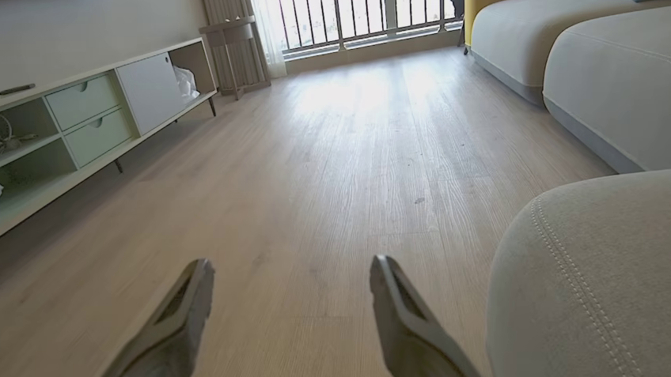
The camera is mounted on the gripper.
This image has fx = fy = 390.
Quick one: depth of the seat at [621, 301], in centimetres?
29.7 centimetres
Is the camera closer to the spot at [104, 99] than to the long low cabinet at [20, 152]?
Nope
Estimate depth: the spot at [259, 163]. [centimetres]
167.1 centimetres
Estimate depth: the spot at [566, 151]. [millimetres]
1311 millimetres
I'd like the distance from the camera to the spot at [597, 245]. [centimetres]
35.4 centimetres
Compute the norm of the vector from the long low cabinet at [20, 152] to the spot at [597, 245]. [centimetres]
152.0 centimetres
